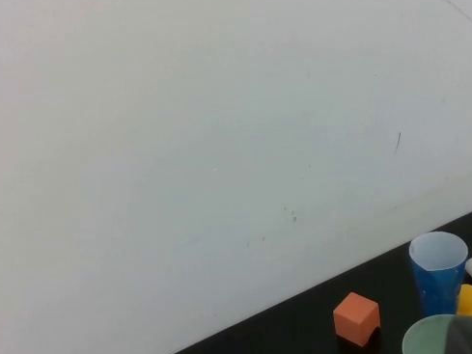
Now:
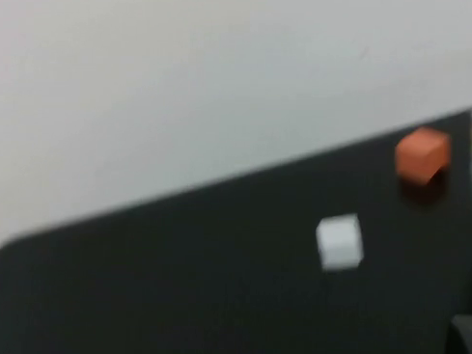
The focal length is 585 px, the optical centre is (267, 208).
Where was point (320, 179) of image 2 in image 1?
[264, 348]
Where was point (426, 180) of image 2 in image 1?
[362, 343]
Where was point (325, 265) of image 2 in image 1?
out of view
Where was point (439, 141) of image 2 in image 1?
[370, 306]
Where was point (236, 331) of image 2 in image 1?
out of view
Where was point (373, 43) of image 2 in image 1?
[299, 214]
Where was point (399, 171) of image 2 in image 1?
[337, 333]
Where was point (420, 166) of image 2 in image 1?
[356, 332]
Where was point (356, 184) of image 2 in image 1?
[298, 353]
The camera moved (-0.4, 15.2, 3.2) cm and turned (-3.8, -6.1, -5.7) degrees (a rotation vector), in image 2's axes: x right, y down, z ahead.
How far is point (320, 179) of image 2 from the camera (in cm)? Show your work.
In image 1: (264, 348)
Lens distortion: small
Without the rotation = (264, 348) rotated by (3.8, 6.1, 5.7) degrees = (314, 310)
Disparity in y = 310 − 179 = 131 px
Pixels from centre = 310 − 208 = 102 px
Depth = (focal length × move down − pixels from centre × move ahead) ÷ disparity = (585 × 15.2 − 102 × 3.2) ÷ 131 = (8892 − 326.4) ÷ 131 = 8565.6 ÷ 131 = 65.4 cm
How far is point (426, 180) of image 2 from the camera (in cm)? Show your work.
In image 1: (362, 343)
Lens distortion: small
Without the rotation = (362, 343) rotated by (3.8, 6.1, 5.7) degrees = (413, 317)
Disparity in y = 317 − 180 = 137 px
Pixels from centre = 317 − 208 = 109 px
Depth = (focal length × move down − pixels from centre × move ahead) ÷ disparity = (585 × 15.2 − 109 × 3.2) ÷ 137 = (8892 − 348.8) ÷ 137 = 8543.2 ÷ 137 = 62.4 cm
